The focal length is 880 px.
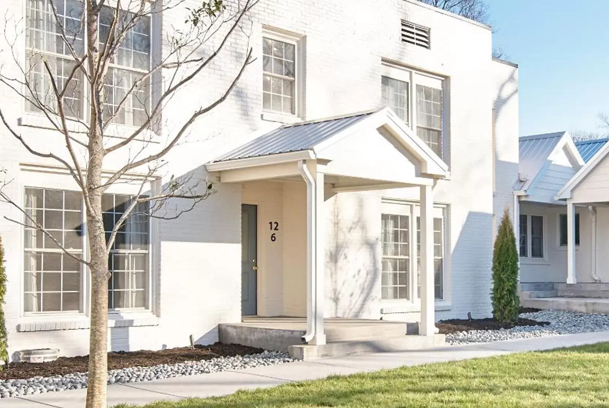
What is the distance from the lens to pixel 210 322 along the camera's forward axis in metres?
14.2

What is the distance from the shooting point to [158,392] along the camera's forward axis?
980cm

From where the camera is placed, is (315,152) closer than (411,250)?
Yes

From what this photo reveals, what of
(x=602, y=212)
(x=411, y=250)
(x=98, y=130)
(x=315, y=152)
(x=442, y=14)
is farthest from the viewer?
(x=602, y=212)

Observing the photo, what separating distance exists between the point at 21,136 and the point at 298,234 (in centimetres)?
548

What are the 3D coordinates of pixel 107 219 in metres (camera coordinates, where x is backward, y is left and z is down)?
(-13.24, 2.86, 0.24)

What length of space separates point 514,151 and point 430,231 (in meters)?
8.16

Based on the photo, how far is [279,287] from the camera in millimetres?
16025

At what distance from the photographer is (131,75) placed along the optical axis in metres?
13.7

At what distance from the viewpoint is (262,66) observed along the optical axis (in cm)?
1536

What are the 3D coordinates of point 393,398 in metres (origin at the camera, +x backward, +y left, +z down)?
(-8.96, -0.92, 2.01)

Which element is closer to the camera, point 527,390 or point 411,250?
point 527,390

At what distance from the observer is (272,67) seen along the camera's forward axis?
15.6 meters

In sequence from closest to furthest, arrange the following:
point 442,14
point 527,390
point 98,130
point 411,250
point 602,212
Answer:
point 98,130, point 527,390, point 411,250, point 442,14, point 602,212

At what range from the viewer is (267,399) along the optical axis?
9011 millimetres

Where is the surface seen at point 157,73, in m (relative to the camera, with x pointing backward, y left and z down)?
(-13.75, 2.22, -1.97)

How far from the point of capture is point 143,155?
1379 cm

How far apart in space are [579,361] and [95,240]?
777 cm

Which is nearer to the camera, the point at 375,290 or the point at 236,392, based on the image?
the point at 236,392

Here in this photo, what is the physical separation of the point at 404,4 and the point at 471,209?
4621 mm

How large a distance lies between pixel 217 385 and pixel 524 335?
26.1ft

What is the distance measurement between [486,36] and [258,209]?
24.2ft

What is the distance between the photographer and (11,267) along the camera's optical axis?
1211cm
